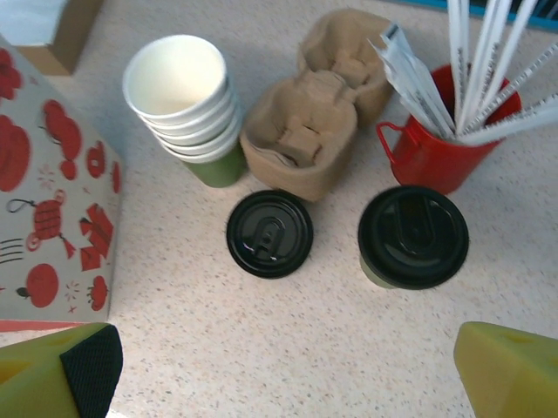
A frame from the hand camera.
Suppose someone mistakenly exchanged the positions of the red cup at x=427, y=161 and the black lid at x=270, y=232. Would the red cup at x=427, y=161 end up on the right or left of the black lid at x=270, y=232 from this camera's view?
left

Suppose a light puff of air blows the red cup at x=427, y=161 slightly toward the camera's right. Do the red cup at x=427, y=161 and the black lid at x=270, y=232 end up further apart or closer together?
further apart

